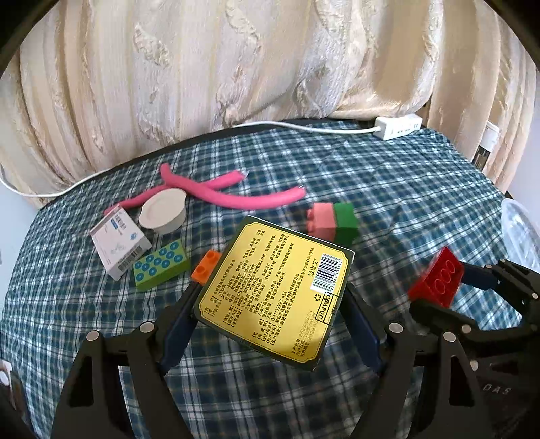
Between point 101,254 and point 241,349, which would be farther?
point 101,254

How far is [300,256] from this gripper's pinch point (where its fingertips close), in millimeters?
37

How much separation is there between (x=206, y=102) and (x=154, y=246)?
291 mm

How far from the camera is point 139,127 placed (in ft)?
1.07

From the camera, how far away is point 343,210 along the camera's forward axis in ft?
0.61

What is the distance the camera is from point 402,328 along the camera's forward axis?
0.07 m

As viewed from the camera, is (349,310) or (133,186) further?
(133,186)

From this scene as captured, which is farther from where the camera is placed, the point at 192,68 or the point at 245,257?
the point at 192,68

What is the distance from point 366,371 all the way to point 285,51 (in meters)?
0.44

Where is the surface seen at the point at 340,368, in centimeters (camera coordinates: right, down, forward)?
(5.2, 10.5, 12.4)

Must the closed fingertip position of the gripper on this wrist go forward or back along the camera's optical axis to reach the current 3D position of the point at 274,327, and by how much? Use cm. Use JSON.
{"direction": "back", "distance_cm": 4.6}

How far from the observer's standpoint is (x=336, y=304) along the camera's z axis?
88 millimetres

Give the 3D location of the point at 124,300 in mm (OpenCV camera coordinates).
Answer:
(-151, 74, 167)

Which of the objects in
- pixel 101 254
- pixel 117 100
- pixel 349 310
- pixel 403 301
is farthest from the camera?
pixel 117 100

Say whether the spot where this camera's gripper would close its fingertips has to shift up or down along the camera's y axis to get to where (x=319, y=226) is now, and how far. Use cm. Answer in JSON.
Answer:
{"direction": "up", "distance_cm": 3.7}

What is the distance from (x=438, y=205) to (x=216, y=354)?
32.3cm

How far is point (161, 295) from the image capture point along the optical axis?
0.17 meters

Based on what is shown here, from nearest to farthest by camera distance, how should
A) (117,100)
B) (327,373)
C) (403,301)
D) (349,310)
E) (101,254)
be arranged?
1. (349,310)
2. (327,373)
3. (403,301)
4. (101,254)
5. (117,100)

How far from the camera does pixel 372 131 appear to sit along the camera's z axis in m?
0.34

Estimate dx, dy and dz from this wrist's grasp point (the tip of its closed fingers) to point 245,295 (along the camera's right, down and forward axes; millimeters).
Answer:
(-12, -3, -37)

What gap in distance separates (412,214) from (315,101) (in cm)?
27.6

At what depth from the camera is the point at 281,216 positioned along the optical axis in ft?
0.75

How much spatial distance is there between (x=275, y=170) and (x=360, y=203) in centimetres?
12.6

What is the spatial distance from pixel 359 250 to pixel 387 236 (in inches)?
1.62

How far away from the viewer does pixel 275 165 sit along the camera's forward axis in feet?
0.96

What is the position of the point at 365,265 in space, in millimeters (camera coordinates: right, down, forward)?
(88, 34, 178)

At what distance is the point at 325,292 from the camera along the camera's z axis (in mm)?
92
